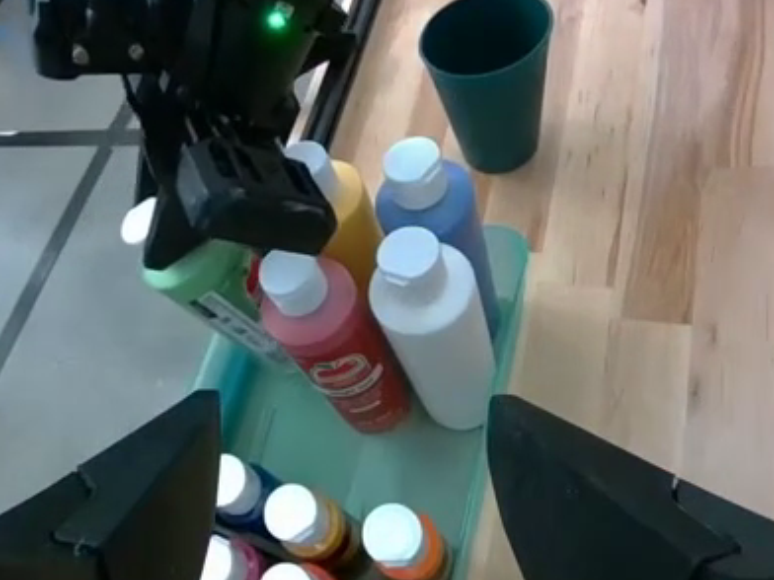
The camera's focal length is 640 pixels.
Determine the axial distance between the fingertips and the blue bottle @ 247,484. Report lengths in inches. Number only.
6.9

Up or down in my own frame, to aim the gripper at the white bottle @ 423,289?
down

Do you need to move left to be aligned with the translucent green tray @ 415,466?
no

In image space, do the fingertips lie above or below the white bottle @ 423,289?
below

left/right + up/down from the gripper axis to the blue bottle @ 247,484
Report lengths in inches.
left 1.4 and down 5.1

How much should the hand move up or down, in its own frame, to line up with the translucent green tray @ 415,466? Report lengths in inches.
down 6.3

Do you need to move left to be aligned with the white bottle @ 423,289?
no

